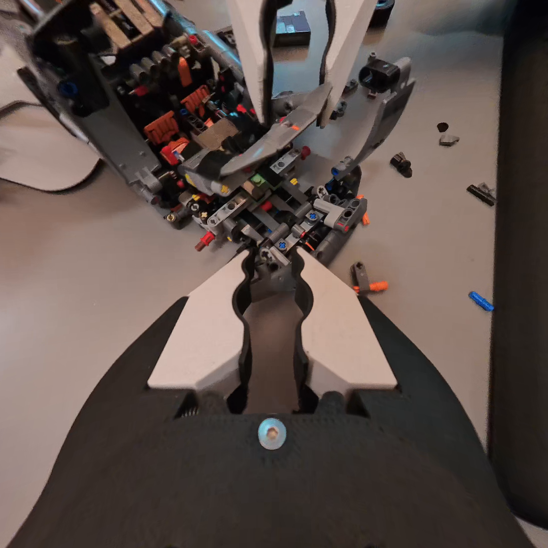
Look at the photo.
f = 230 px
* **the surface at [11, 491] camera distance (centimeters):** 13.1
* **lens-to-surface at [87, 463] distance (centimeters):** 4.8
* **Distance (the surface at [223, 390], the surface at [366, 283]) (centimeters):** 12.7
